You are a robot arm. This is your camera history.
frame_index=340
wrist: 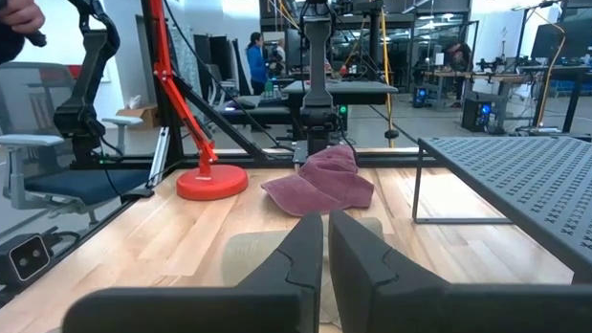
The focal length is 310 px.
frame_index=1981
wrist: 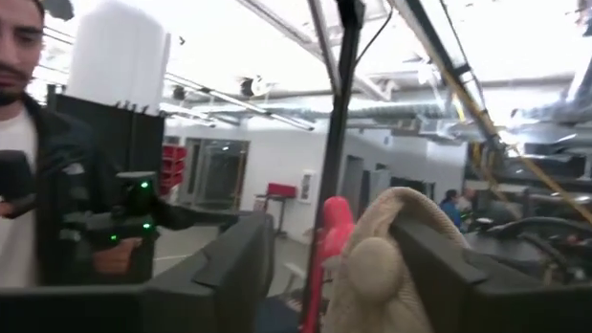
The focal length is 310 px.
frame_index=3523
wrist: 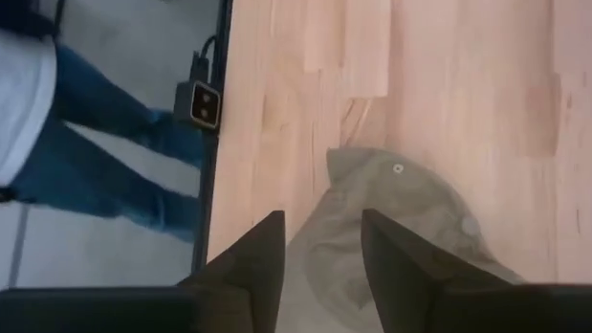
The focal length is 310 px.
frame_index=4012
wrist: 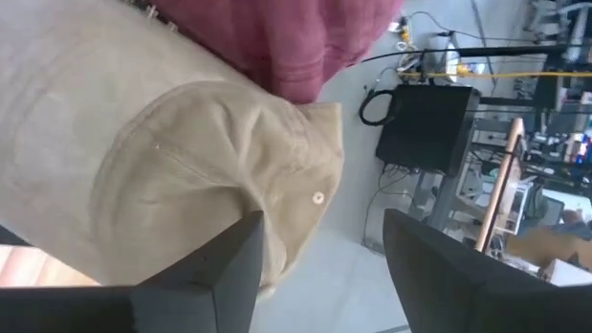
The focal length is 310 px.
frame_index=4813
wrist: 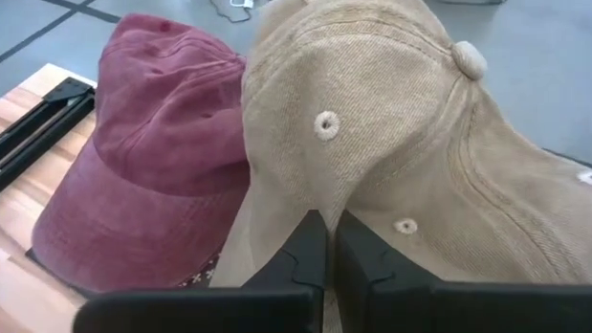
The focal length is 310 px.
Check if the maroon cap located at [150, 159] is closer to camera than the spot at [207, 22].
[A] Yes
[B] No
A
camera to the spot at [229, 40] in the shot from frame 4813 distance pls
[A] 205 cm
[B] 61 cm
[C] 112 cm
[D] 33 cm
A
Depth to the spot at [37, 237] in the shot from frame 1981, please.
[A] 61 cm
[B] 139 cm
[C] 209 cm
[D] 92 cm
A
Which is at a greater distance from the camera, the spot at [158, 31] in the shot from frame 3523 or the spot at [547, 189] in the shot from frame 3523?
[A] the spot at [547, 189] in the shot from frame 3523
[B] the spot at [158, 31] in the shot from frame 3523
B
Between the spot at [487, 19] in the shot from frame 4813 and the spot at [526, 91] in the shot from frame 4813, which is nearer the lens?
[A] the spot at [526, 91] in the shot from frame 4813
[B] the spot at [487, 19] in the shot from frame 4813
A
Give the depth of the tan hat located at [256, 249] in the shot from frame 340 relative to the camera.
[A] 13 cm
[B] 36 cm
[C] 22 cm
B
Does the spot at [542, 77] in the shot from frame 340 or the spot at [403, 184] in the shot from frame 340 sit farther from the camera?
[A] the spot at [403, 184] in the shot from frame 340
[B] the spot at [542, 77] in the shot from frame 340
B
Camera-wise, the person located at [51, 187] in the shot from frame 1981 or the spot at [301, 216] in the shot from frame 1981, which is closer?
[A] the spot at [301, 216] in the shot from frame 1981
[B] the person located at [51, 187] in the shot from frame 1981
B
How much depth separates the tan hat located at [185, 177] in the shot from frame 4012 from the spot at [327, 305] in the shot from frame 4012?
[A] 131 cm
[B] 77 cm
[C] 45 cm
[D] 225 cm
D
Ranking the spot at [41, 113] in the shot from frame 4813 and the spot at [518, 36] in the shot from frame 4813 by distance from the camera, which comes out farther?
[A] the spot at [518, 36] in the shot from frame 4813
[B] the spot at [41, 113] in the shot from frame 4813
A
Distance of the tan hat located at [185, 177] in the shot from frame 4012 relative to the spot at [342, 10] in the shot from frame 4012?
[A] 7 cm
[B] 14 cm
B
